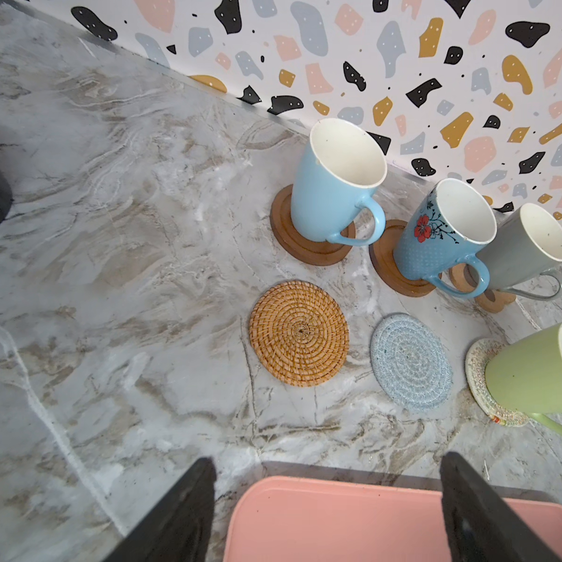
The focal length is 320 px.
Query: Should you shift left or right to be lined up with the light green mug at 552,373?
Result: Right.
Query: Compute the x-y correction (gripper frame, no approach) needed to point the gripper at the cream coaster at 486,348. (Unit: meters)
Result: The alignment correction needed for the cream coaster at 486,348 in the end effector's frame is 0.216 meters to the right and 0.155 meters down.
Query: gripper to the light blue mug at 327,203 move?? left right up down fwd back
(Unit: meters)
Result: Shift 0.005 meters to the right, 0.024 meters up and 0.254 meters forward.
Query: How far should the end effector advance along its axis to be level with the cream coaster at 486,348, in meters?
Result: Estimated 0.279 meters.
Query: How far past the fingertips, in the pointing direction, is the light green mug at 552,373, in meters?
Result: 0.182 meters or so.
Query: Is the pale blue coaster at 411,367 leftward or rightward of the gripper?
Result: Right, judging by the image.
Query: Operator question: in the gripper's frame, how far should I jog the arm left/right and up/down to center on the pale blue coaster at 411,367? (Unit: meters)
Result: To line the gripper up with the pale blue coaster at 411,367 in its own frame, it should move 0.101 meters to the right and 0.141 meters down.
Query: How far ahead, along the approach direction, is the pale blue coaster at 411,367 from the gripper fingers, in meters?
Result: About 0.224 meters.
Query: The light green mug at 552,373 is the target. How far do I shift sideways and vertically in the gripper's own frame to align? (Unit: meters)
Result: The alignment correction needed for the light green mug at 552,373 in the gripper frame is 0.226 meters to the right and 0.114 meters down.
